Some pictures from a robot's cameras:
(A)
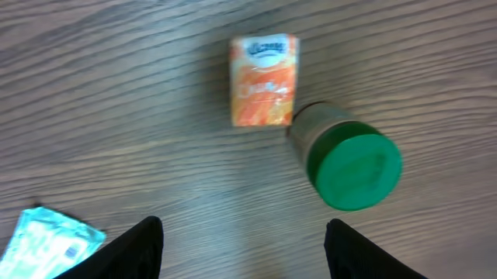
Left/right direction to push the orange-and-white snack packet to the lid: right.
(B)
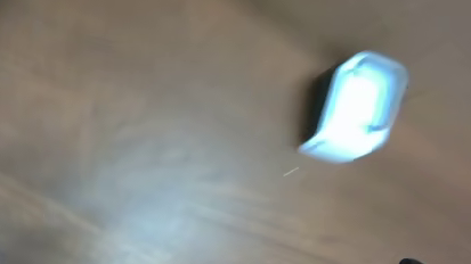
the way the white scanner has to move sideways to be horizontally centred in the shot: left.
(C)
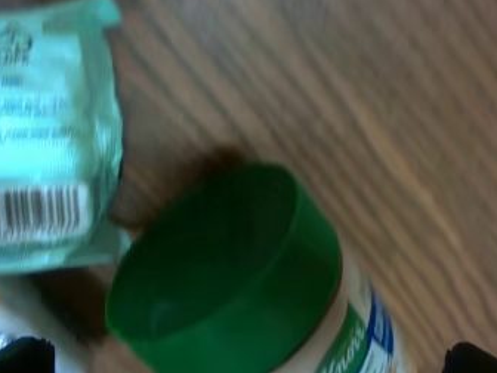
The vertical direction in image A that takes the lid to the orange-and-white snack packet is up.
